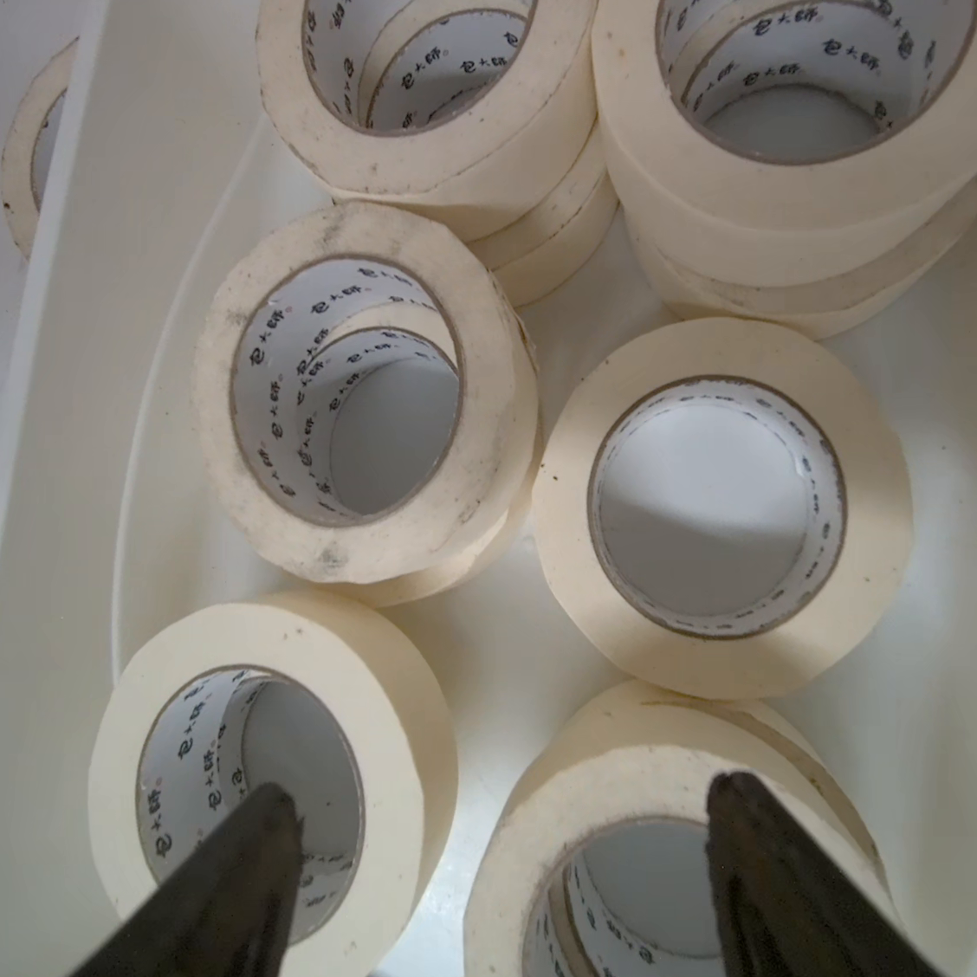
Question: Sideways, where's the roll at (298, 661) compared to the fingertips? Measure in inches. Return JSON. Count right as positive.
Answer: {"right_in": -2.5}

Question: Would the hand remain short of the roll at (298, 661) following a 2 in forward move along its axis? Return JSON.
Answer: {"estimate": true}

